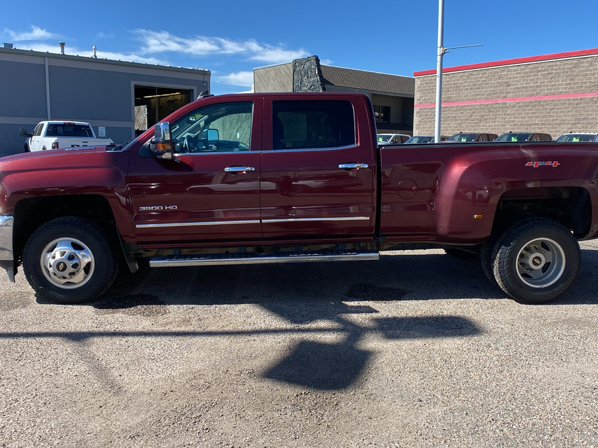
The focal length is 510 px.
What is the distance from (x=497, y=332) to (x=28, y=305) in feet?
14.1

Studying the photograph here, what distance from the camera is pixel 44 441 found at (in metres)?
2.80

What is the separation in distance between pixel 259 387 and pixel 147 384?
738 millimetres

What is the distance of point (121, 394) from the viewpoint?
3.27 meters

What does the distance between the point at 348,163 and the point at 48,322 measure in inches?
118

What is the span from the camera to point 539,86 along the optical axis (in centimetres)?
2597

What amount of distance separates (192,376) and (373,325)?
1.60 meters

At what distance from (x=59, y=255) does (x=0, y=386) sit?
5.52 ft

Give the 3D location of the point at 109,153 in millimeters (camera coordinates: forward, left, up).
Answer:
(4841, 1748, 660)

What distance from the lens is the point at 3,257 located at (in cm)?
491

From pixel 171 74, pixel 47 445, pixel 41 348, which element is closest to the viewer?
pixel 47 445

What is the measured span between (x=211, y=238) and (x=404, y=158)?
1989mm

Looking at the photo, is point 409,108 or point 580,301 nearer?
point 580,301

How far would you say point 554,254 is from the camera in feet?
15.7

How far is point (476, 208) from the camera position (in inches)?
182

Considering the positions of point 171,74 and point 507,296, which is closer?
point 507,296

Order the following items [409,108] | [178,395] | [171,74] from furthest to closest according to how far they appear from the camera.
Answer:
[409,108]
[171,74]
[178,395]

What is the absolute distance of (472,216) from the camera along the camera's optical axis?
15.3 feet

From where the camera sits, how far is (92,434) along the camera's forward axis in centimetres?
285

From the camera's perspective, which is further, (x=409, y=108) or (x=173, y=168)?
(x=409, y=108)

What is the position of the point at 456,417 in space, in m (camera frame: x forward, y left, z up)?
(2.88, -0.92, -1.13)

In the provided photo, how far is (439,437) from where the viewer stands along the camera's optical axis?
270 centimetres

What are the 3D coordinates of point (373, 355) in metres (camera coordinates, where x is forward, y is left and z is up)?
(3.72, -0.56, -0.98)
